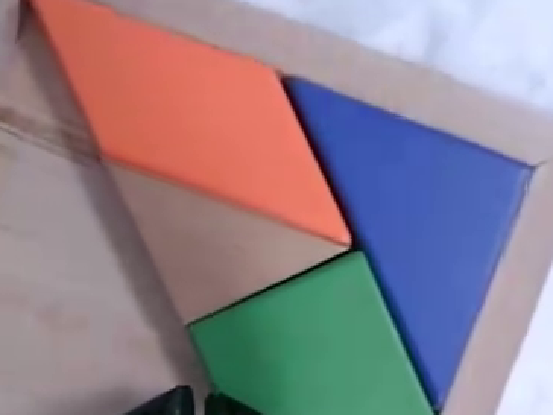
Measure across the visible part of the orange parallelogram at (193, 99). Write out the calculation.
Real size ≈ 2.5 cm
Endpoints: (164, 178), (213, 47)
Apparent size = √((213 - 164)² + (178 - 47)²) = 140 px
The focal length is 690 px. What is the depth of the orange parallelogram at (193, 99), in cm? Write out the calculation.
Distance = focal length × real size / apparent size = 690 × 2.5 / 140 = 12.3 cm
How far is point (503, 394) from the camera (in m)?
0.136
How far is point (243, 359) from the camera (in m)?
0.128
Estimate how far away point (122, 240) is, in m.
0.133
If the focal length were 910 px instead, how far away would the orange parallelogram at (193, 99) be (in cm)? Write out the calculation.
Distance = focal length × real size / apparent size = 910 × 2.5 / 140 = 16.2 cm
